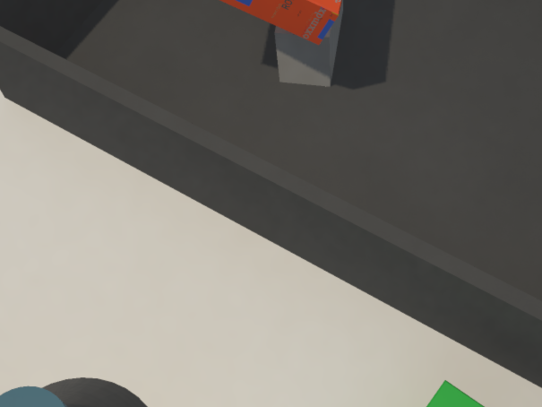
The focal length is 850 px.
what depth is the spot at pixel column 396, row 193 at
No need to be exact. I'd estimate 496 mm.
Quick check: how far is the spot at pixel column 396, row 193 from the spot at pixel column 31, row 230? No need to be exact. I'd say 217 mm.
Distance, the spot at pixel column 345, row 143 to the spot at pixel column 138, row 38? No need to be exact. Just about 161 mm.
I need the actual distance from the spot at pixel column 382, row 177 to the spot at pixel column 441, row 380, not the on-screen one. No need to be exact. Just about 124 mm.
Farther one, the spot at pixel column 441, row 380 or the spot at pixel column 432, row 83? the spot at pixel column 432, row 83
